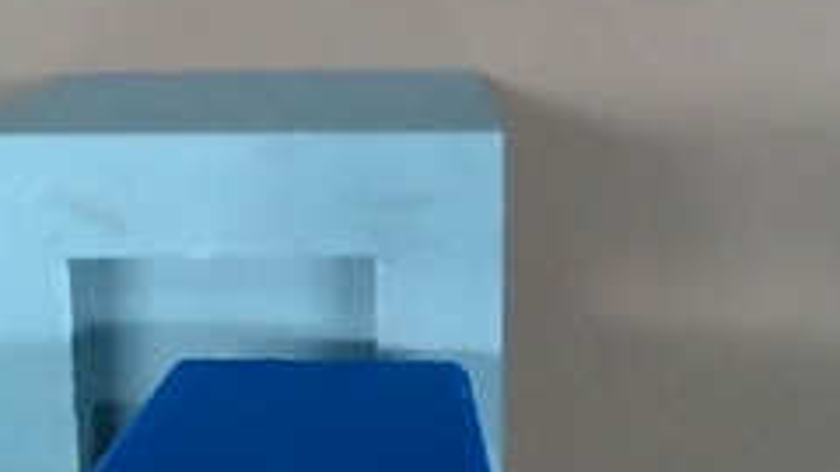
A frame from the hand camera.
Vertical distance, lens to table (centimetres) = 28.8
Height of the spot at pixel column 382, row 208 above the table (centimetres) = 7.9
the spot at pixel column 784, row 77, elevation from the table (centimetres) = 0.0
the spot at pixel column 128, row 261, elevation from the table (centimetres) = 7.1
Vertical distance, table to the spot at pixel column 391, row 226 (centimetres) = 7.9
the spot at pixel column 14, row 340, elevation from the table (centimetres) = 7.8
